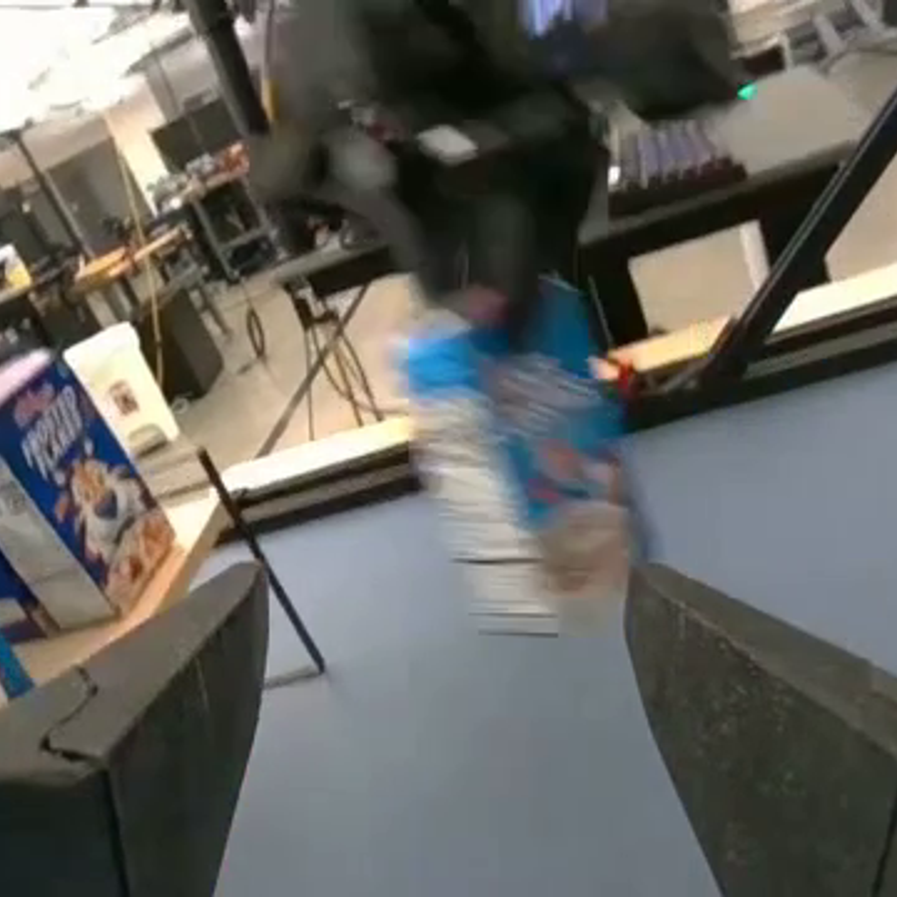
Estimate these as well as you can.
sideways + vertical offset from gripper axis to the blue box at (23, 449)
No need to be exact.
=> 7 inches to the left and 3 inches down
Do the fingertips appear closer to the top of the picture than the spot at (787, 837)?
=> yes
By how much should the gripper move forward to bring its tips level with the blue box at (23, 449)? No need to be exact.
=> 10 inches
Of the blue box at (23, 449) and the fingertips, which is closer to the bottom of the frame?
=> the fingertips
